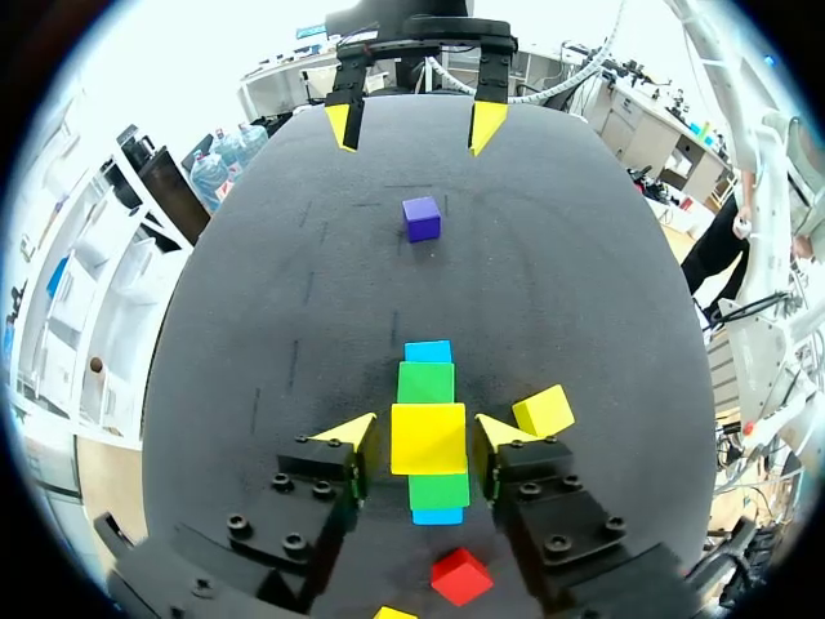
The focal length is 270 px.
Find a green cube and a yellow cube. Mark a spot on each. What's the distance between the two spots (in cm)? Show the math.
Green cube: pixel (426, 383), depth ~ 14.1 cm
Yellow cube: pixel (428, 432), depth ~ 10.4 cm
Difference across the image ~ 1.2 cm
Depth difference = 14.1 - 10.4 = 3.7 cm
Distance = sqrt(difference across the image**2 + depth difference**2) = sqrt(1.2**2 + 3.7**2) = 3.9 cm
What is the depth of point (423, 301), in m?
0.231
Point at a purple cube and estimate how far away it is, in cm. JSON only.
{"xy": [422, 216], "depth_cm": 23.3}
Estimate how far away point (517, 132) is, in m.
0.372
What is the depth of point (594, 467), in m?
0.164
